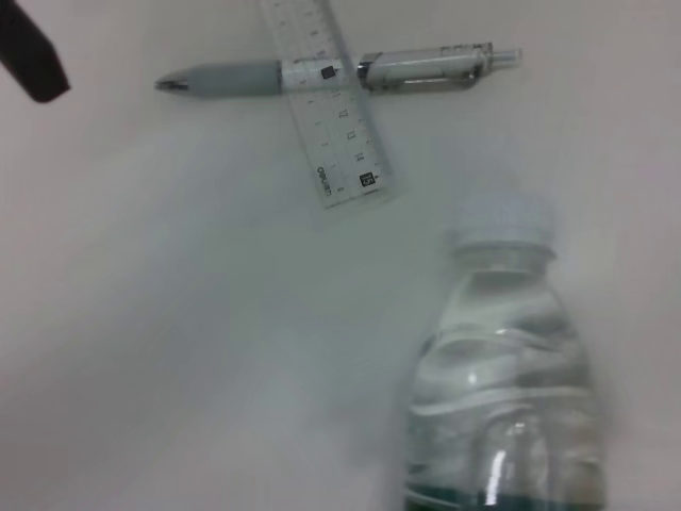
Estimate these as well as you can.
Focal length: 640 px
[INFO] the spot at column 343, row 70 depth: 26cm.
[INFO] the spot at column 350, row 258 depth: 25cm.
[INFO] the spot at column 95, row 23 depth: 29cm.
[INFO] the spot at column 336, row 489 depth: 23cm.
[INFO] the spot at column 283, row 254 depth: 26cm.
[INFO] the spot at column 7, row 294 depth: 27cm.
